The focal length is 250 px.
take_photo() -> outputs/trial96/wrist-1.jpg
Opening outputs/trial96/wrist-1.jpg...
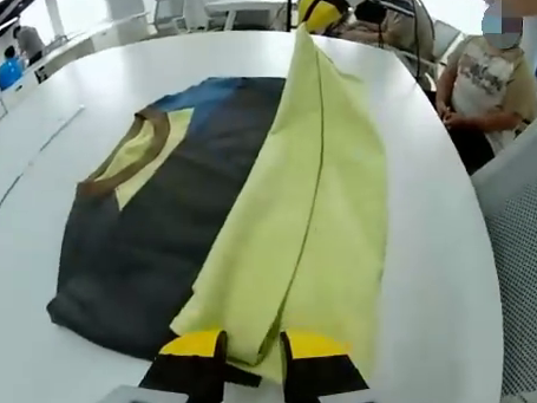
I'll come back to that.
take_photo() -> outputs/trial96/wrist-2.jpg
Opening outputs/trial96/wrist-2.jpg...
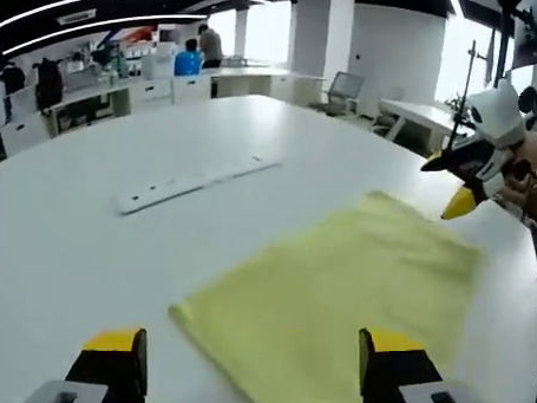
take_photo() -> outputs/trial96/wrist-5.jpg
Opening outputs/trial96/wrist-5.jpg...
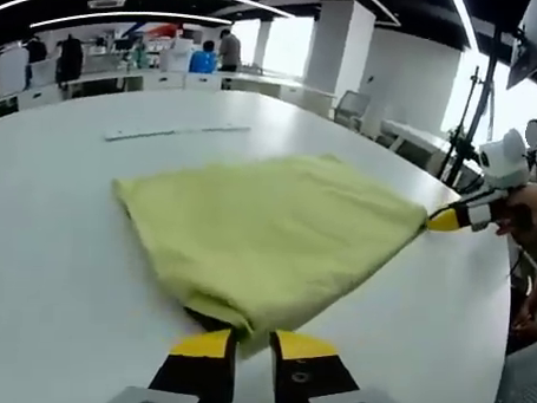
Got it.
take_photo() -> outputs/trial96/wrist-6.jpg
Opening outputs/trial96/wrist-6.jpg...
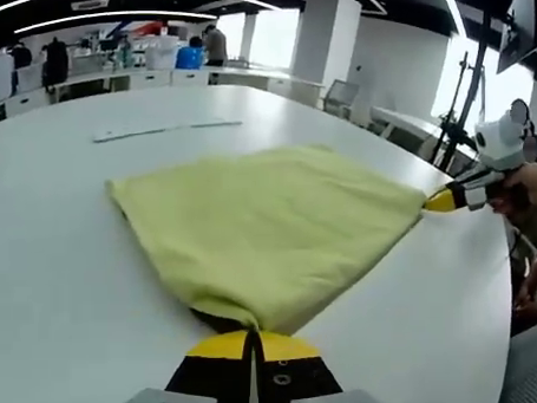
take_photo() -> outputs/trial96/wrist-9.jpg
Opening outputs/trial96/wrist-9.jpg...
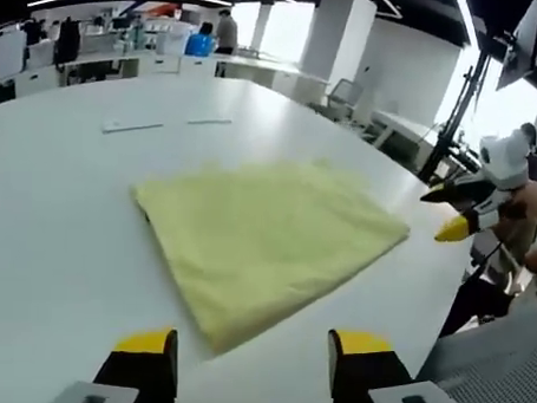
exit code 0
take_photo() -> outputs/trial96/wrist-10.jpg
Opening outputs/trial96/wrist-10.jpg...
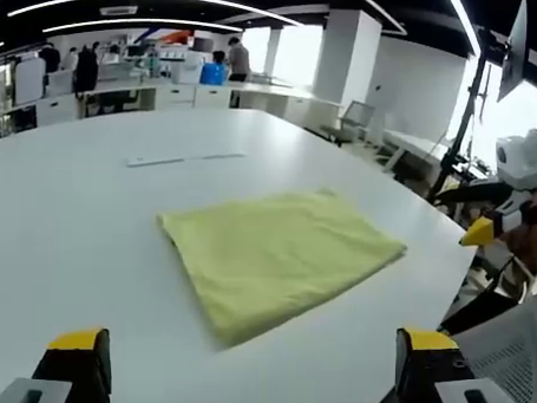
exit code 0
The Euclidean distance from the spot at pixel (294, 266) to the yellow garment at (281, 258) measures 22 mm.
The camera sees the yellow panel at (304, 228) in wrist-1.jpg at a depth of 167 mm.
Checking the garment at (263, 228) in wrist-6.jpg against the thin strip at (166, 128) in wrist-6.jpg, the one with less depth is the garment.
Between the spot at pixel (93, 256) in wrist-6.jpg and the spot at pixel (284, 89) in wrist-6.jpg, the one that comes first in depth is the spot at pixel (93, 256) in wrist-6.jpg.
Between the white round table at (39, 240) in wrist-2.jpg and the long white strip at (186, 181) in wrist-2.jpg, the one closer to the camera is the white round table.
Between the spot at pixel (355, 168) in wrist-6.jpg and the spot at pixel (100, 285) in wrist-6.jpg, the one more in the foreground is the spot at pixel (100, 285) in wrist-6.jpg.
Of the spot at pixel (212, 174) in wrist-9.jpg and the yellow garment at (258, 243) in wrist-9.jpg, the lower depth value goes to the yellow garment at (258, 243) in wrist-9.jpg.
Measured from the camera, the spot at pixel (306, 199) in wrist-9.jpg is 364 mm away.
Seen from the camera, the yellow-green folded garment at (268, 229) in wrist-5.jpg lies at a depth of 223 mm.
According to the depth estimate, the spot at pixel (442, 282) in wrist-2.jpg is 243 mm from the camera.
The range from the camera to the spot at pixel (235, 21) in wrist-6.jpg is 5260 mm.
